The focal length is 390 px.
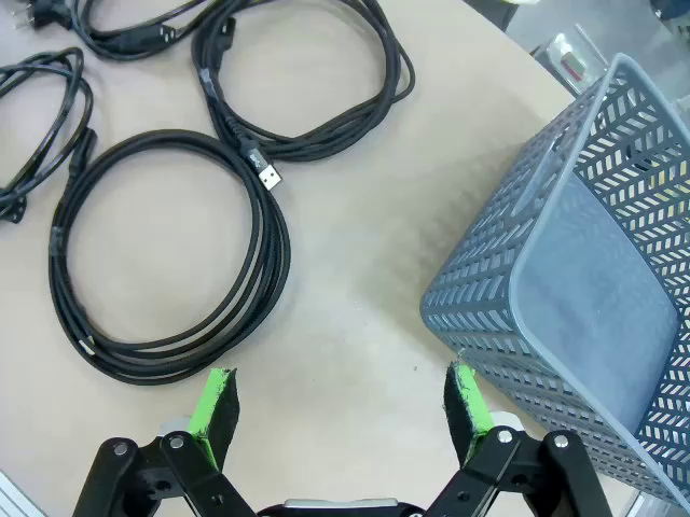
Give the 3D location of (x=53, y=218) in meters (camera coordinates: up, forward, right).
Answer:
(0.034, 0.217, -0.204)

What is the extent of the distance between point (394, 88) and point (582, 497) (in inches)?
10.96

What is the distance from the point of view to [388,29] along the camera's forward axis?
27.2 cm

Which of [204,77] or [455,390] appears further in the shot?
[204,77]

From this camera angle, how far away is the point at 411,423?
254 millimetres

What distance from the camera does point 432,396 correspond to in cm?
25.9

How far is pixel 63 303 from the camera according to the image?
0.684ft

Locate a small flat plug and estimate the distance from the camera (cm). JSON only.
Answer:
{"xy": [270, 178], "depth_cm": 23.9}

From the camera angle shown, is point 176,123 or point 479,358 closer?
point 479,358

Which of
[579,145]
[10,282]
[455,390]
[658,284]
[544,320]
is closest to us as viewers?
[455,390]

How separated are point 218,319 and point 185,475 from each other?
0.165 meters

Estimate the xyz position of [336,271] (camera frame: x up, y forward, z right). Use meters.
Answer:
(-0.003, 0.258, -0.005)

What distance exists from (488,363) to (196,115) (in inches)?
10.23

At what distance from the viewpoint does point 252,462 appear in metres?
0.230

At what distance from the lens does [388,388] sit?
0.833ft

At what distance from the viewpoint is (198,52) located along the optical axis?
24.4cm

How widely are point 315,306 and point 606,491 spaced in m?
0.346

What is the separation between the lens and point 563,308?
0.934 feet
